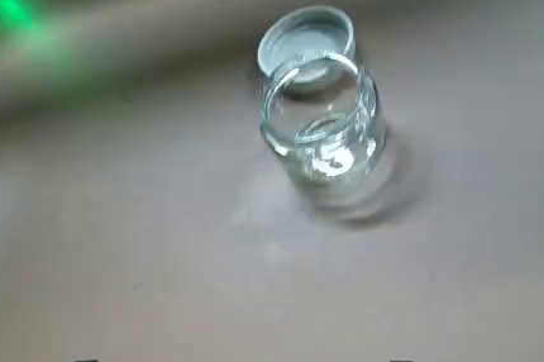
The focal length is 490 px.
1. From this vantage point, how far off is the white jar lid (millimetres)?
435 millimeters
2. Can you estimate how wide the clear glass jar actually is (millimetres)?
82 millimeters
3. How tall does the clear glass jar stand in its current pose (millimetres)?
69 millimeters
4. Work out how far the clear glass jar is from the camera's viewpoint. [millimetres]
400 millimeters
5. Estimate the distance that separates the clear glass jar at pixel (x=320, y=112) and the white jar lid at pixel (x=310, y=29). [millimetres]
86 millimeters
